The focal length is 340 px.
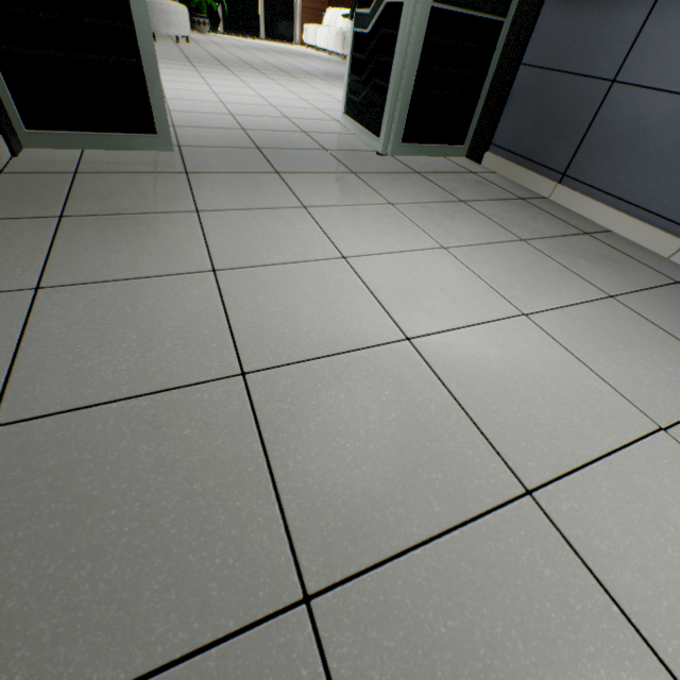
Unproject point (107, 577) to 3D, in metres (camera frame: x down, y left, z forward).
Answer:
(0.37, 0.37, 0.54)

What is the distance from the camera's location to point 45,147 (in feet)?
6.01

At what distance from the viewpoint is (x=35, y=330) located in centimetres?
89

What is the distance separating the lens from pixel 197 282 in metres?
1.13

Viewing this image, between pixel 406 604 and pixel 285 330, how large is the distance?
2.29 feet

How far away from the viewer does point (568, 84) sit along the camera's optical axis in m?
2.09

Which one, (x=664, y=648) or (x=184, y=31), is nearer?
(x=664, y=648)

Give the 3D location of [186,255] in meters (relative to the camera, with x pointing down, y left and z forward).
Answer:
(-0.31, 0.56, 1.24)

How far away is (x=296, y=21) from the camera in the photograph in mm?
11984

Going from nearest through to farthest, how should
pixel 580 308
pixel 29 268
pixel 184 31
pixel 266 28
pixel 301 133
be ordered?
pixel 29 268 < pixel 580 308 < pixel 301 133 < pixel 184 31 < pixel 266 28

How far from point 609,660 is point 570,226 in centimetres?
205

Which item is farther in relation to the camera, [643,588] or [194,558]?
[643,588]

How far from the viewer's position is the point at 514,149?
2.49 metres

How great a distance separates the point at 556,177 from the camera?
2.26 m

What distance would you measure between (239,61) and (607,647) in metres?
8.26

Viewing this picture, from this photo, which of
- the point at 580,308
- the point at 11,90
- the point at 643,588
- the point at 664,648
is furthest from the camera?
the point at 11,90

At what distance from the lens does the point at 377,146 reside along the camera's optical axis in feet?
8.56

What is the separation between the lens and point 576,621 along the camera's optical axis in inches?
22.5

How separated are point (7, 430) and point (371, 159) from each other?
8.21 feet

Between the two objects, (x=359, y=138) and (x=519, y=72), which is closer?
(x=519, y=72)

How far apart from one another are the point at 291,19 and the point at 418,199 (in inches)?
574

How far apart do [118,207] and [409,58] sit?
2.06 metres

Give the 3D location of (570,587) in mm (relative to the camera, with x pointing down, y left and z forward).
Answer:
(440, -410, 606)
